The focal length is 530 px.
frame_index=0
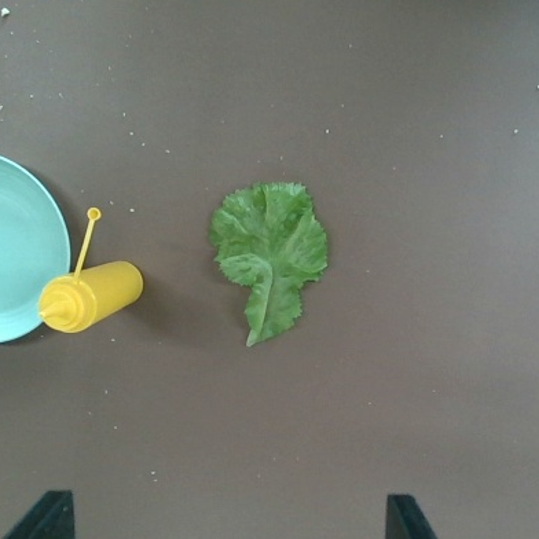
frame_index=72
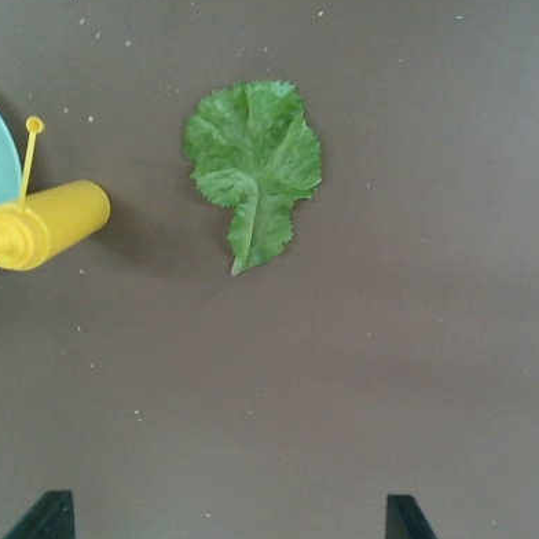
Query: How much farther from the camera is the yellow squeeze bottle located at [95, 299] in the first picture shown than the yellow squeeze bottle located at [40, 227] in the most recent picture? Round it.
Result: 3in
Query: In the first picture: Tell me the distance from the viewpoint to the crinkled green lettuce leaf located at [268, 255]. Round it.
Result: about 21in
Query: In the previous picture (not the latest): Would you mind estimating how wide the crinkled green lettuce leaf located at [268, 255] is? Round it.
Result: about 4in
